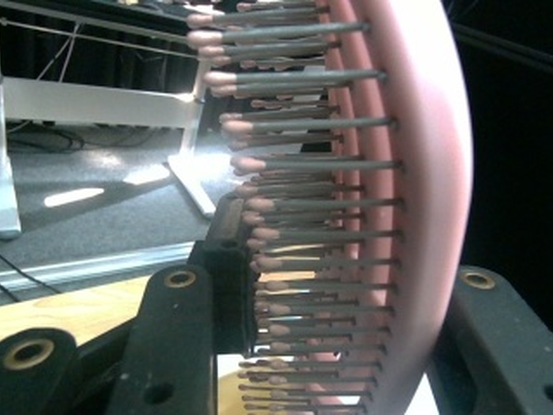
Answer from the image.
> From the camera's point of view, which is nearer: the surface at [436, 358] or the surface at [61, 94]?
The surface at [436, 358] is the nearer one.
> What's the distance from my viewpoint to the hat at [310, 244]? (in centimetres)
I can't spot any hat.
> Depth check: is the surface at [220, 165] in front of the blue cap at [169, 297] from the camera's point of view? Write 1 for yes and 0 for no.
I can't see the blue cap here.
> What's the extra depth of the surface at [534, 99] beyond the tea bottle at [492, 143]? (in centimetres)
This image doesn't seem to have a tea bottle in it.
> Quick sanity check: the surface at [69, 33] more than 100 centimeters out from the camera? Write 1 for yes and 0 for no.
1
